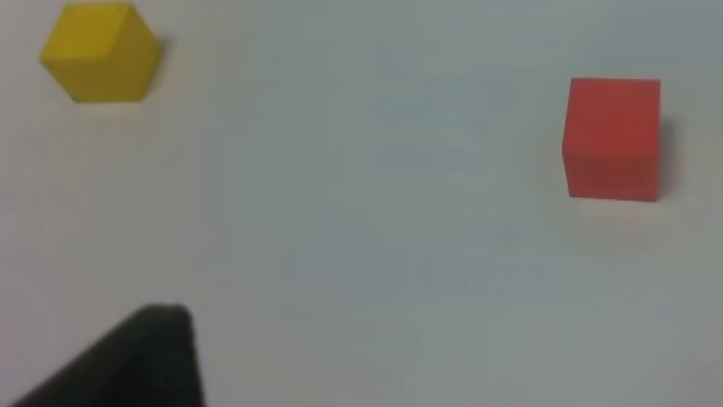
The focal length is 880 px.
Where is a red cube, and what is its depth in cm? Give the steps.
Location: (612, 138)
Edge pixels: (611, 78), (611, 199)
Span in pixels = 199 - 78 = 121 px
True span ~ 5.4 cm
Distance from the camera = focal length * true span / span in pixels = 880 * 5.4 / 121 = 39.3 cm
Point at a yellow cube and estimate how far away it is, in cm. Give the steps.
Location: (100, 50)
Edge pixels: (99, 2), (102, 101)
Span in pixels = sqrt((102 - 99)**2 + (101 - 2)**2) = 99 px
True span ~ 5.4 cm
Distance from the camera = focal length * true span / span in pixels = 880 * 5.4 / 99 = 48.0 cm
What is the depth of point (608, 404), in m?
0.338
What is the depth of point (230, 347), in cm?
38.6
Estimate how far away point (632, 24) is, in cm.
45.4
